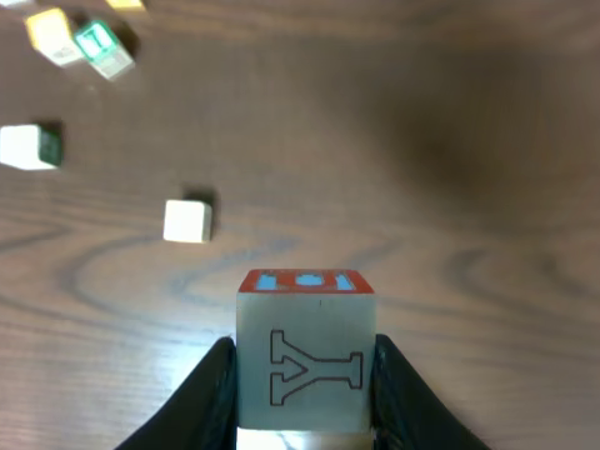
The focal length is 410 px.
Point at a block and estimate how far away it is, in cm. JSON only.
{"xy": [305, 308], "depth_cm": 8.6}
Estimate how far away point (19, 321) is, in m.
0.345
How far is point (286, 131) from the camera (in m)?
0.353
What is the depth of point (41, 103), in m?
0.361
